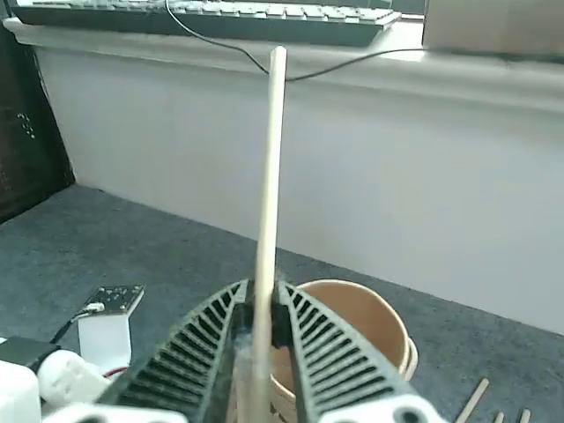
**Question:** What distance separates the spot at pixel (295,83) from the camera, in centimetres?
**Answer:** 43.4cm

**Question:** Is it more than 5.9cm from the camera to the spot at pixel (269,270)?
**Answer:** Yep

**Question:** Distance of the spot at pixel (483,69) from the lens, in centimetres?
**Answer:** 32.3cm

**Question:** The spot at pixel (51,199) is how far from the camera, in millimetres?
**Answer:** 696mm

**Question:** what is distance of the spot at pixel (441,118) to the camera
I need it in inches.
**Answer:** 14.9in

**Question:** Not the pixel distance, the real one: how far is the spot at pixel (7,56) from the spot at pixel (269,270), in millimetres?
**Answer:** 675mm

